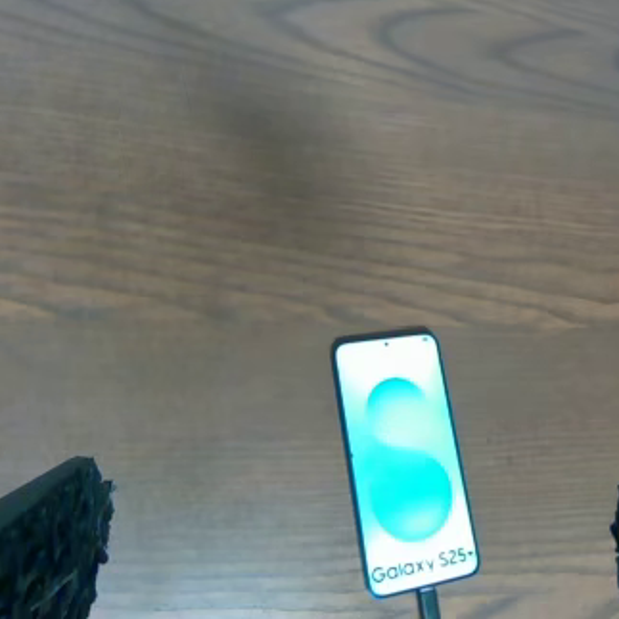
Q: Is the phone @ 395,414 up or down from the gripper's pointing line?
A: down
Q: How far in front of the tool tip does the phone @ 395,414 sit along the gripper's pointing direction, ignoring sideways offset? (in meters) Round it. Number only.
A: 0.25
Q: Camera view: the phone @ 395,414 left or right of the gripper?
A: right
